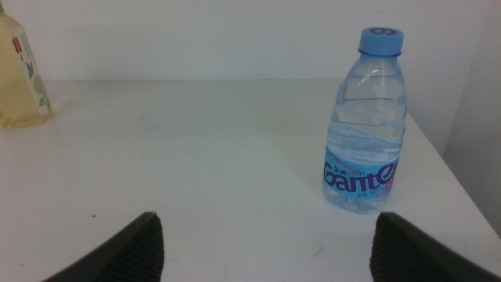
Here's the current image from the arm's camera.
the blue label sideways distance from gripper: right 3.5 inches
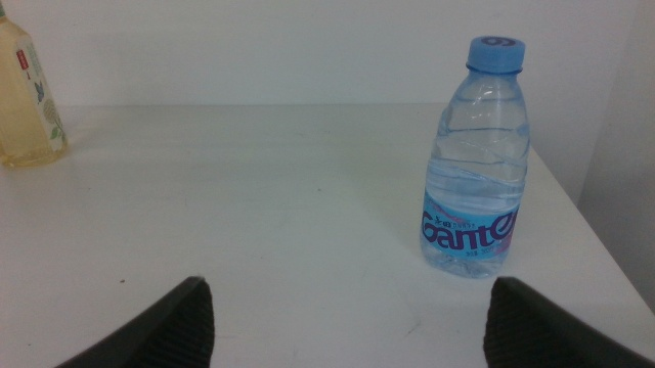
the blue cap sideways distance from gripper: right 3.4 inches
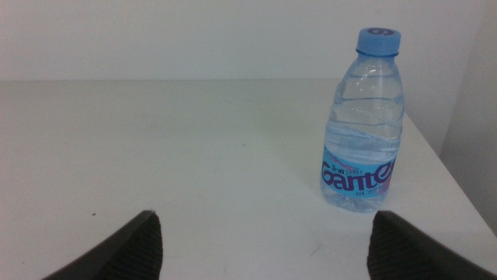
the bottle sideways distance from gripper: right 3.5 inches
